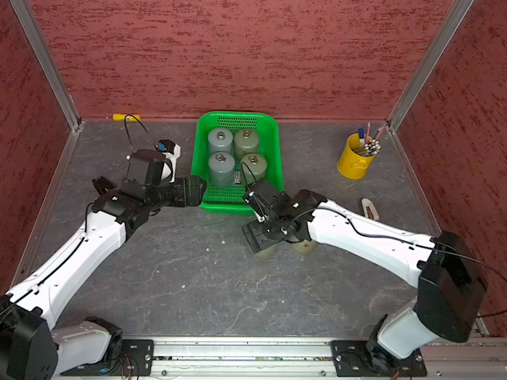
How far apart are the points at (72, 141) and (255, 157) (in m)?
0.68
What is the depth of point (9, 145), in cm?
89.4
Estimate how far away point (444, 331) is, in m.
0.46
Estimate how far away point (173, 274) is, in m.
0.88
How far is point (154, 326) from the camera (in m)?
0.80
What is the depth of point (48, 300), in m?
0.43
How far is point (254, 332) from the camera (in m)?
0.80
